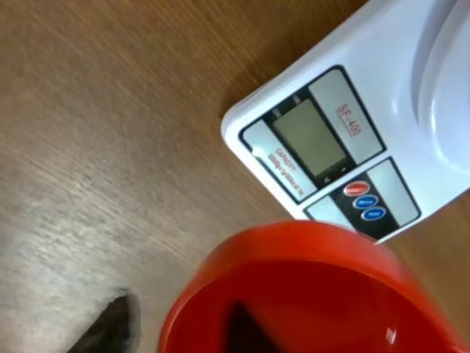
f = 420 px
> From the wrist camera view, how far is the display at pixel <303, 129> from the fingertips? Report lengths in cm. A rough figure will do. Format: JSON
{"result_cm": 13}
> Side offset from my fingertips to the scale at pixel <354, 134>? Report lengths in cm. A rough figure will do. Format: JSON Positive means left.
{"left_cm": -9}
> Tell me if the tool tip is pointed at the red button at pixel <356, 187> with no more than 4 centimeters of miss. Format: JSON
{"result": false}
